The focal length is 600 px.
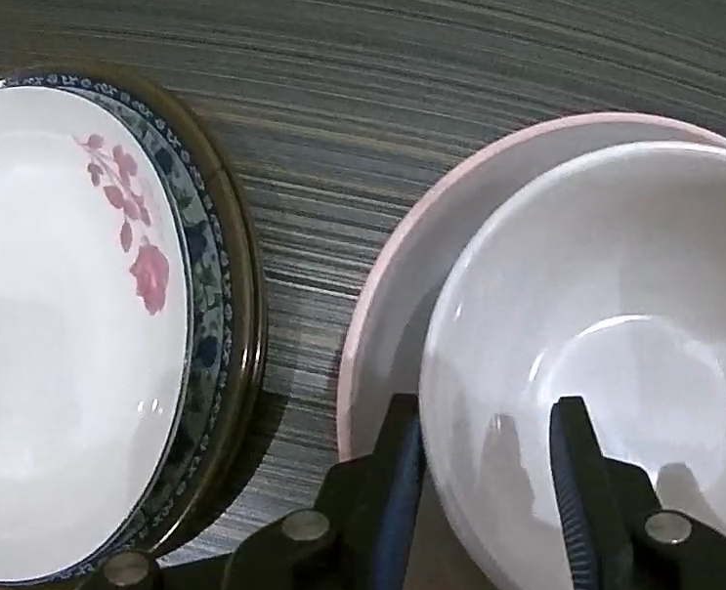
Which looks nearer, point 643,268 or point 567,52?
point 643,268

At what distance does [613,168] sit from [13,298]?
21.2 centimetres

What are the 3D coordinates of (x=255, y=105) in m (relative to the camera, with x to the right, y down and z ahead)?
(-0.046, -0.075, 0.233)

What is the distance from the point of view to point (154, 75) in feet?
0.777

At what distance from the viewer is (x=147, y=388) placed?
0.190 meters

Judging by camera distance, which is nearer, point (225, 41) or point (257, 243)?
point (257, 243)

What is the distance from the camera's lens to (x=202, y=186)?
0.631 feet

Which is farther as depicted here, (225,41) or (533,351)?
(225,41)

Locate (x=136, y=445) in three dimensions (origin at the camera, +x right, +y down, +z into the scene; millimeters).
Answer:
(-77, 50, 186)

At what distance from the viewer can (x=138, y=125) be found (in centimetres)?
19.4

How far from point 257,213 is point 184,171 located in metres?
0.039

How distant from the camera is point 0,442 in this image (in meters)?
0.194

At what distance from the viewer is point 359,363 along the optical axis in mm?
138

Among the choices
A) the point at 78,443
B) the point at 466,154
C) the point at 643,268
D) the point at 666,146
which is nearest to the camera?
the point at 666,146

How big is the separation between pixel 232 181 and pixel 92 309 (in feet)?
0.229

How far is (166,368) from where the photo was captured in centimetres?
18.8

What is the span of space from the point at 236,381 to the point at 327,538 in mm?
107

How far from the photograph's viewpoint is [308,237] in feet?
0.727

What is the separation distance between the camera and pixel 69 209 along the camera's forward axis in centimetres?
20.5

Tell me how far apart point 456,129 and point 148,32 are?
0.483 feet

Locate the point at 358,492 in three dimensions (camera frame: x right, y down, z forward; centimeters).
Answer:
(-0.2, 3.2, 9.5)

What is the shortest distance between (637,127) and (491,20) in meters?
0.125

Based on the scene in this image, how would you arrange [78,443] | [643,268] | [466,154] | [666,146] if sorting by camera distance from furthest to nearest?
[466,154]
[78,443]
[643,268]
[666,146]
